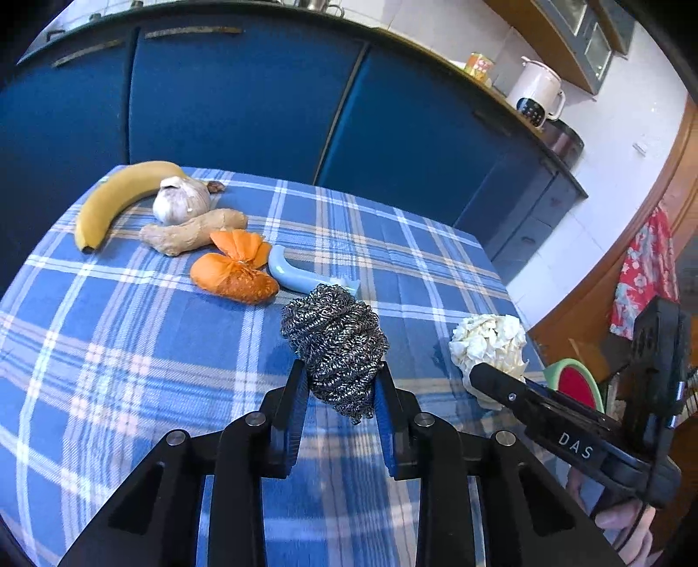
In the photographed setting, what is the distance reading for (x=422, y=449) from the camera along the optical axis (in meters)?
0.067

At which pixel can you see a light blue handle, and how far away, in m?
(301, 279), 0.189 m

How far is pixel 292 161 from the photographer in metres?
0.459

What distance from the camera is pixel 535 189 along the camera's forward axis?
735 mm

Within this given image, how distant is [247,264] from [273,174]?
1.211 feet

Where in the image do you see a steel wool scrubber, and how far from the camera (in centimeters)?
[336, 338], 10.8 centimeters

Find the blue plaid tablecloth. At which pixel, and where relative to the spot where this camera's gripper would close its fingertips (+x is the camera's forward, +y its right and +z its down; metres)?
(130,349), offset (-0.005, -0.131, -0.003)

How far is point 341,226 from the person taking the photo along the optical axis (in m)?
0.271

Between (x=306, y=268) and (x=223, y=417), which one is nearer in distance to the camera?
(x=223, y=417)

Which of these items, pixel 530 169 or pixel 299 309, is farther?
pixel 530 169

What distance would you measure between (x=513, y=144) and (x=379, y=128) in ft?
1.398

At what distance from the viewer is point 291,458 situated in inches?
2.71

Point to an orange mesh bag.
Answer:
[235, 274]

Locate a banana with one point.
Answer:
[117,196]

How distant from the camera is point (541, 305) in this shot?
115.4cm

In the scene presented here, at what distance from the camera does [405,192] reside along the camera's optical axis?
0.606 m

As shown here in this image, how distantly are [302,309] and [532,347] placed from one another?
28.2cm

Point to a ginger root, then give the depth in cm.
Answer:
(191, 230), 17.9 cm

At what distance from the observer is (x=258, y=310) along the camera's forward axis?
7.00 inches

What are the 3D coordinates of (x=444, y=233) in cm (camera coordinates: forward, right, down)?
(35.0, 14.2, -9.1)

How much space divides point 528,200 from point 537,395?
970 mm

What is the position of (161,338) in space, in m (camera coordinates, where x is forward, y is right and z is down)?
(0.139, -0.113, 0.025)

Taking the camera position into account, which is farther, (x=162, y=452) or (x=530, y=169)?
(x=530, y=169)
